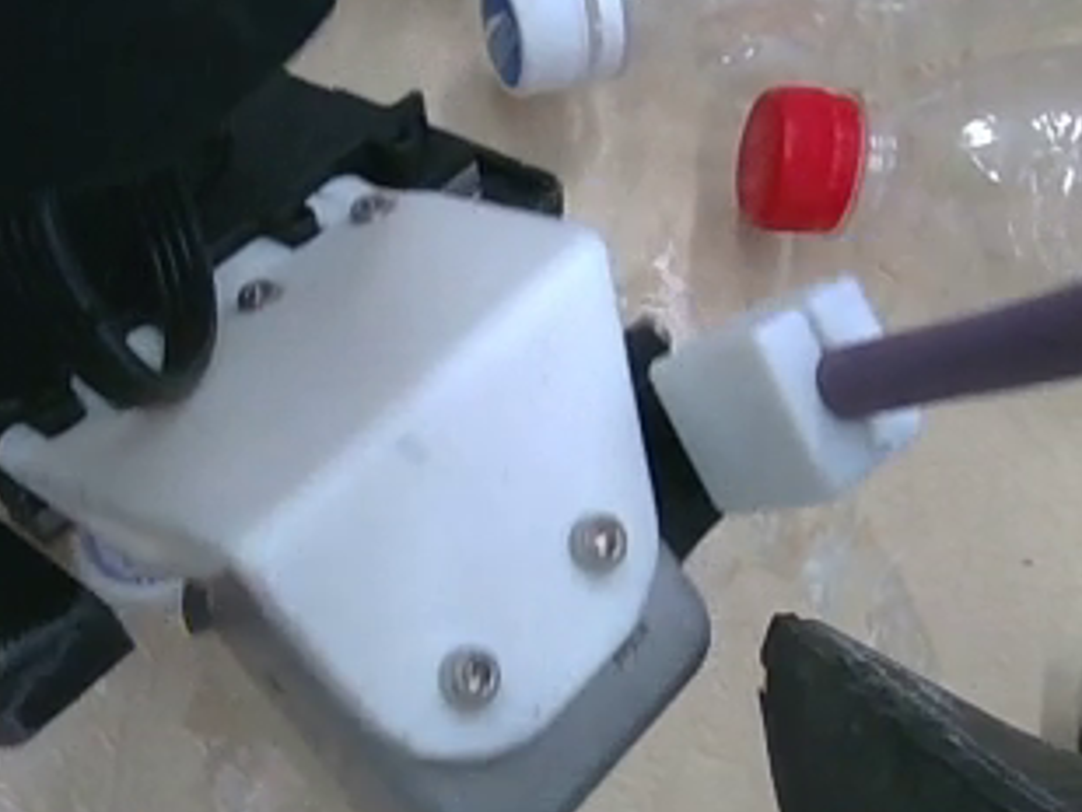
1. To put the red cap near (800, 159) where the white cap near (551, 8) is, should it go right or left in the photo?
left
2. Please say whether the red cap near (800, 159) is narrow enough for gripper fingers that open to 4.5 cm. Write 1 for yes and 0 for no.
1
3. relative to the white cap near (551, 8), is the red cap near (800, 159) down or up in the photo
down
